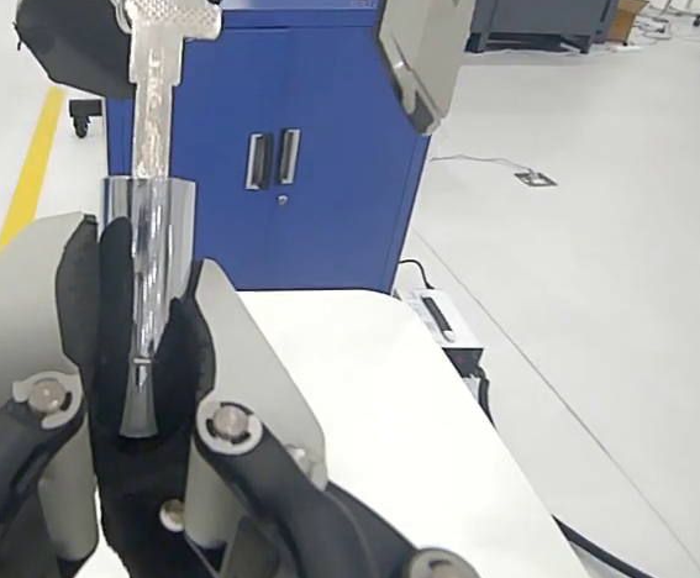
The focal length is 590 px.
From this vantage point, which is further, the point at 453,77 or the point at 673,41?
the point at 673,41

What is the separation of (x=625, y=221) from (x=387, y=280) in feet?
4.933

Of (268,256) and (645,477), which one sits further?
(645,477)

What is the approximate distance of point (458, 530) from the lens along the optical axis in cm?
44.0

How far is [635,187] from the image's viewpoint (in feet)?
9.412

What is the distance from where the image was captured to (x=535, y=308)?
1976mm

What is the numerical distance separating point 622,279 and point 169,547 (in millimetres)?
2272

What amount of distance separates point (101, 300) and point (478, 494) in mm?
419

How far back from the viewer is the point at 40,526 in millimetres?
73

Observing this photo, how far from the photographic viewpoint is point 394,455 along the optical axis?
483mm

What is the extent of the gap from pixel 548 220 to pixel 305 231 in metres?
1.473

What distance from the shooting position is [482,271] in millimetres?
2104

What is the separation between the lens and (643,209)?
269.3 centimetres

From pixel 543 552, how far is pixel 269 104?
847mm

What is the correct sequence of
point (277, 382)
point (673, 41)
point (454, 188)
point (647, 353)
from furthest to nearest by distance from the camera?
point (673, 41)
point (454, 188)
point (647, 353)
point (277, 382)

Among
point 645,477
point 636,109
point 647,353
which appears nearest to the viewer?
point 645,477

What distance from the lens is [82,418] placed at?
0.250 feet

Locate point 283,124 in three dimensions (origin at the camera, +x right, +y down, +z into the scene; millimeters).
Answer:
(-115, -302, 1103)

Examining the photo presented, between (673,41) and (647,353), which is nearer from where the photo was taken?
(647,353)

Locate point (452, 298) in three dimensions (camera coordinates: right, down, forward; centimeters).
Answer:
(29.0, 2.6, 194.4)

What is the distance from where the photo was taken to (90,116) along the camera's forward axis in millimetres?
2518

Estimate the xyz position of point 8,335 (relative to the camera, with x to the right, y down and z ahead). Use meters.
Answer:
(-0.047, 0.007, 0.075)

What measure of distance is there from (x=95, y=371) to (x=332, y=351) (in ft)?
1.569
